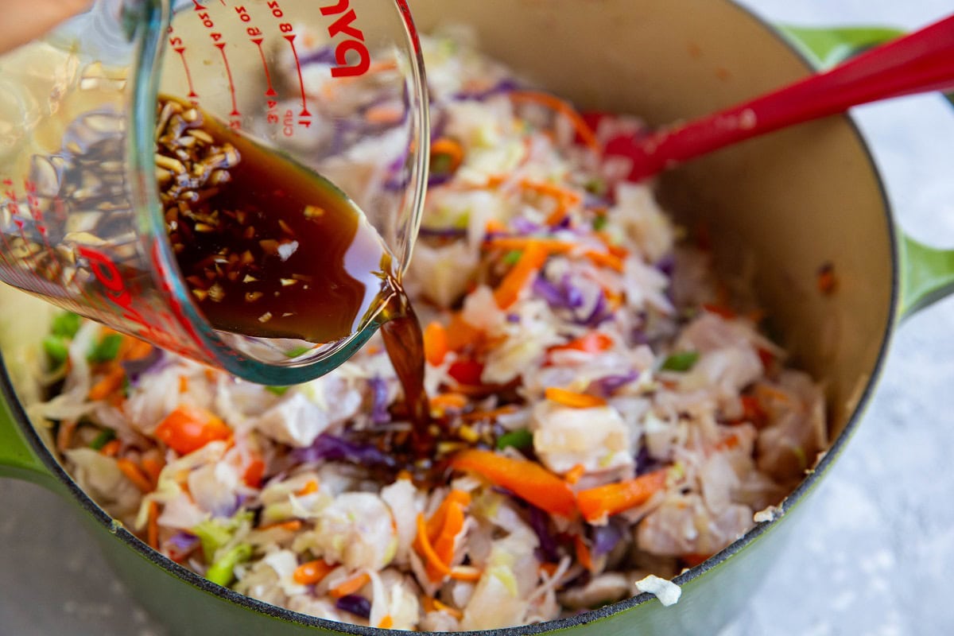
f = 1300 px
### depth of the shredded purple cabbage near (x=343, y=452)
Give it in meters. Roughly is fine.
0.38 m.

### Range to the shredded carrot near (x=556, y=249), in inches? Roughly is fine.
16 in.

